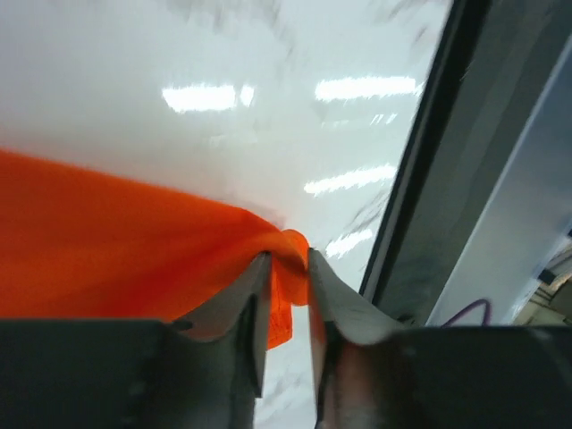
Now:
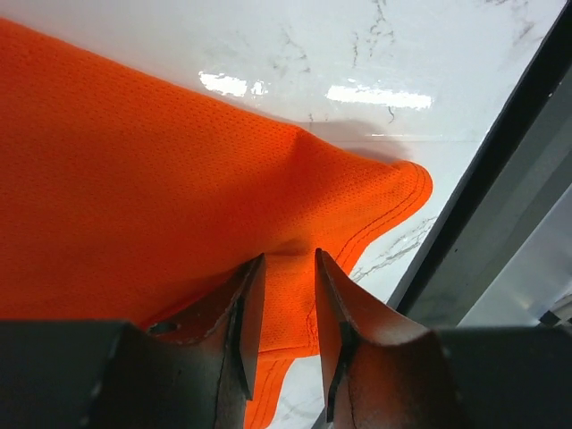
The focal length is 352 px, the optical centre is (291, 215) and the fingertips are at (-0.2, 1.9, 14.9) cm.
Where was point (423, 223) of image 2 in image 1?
[379, 197]
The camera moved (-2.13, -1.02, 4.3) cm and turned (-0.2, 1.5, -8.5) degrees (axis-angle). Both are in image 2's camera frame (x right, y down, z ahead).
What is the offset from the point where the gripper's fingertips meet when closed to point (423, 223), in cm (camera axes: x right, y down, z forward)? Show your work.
Same point in image 1: (379, 197)
Lens distortion: small
Corrected for the turn = (379, 197) rotated by (0.2, -1.5, 8.5) degrees = (371, 208)
Shift in x = 371 - 423 = -52 px
Pixels from centre = 371 - 291 = 80 px
Depth = (focal length * move right - pixels from centre * move ahead) / shift = (352 * (-2.13) - 80 * 4.3) / (-52) = (-749.76 - 344) / (-52) = -1093.76 / (-52) = 21.0 cm
Right of the camera = (x - centre x) * depth / focal length = (423 - 291) * 21.0 / 352 = 7.9 cm
Down from the camera = (y - centre y) * depth / focal length = (223 - 215) * 21.0 / 352 = 0.5 cm
Offset = (right, down, depth) - fingertips = (7.9, 0.5, 21.0) - (-0.2, 1.9, 14.9) = (8.1, -1.4, 6.1) cm
Is that point where the fingertips would close? no
